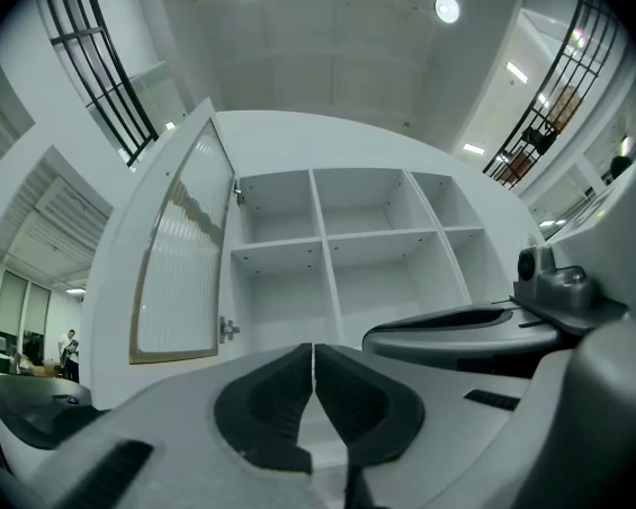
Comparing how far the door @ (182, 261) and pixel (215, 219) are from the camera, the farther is pixel (215, 219).
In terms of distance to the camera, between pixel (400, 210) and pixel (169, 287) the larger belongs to pixel (400, 210).
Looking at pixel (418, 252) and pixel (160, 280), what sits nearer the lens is pixel (160, 280).
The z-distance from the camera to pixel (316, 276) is 67.2 cm.
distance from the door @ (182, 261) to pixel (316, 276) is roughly 48.9 cm
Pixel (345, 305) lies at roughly 63.3 cm from the camera.
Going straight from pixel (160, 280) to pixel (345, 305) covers 57.7 cm.
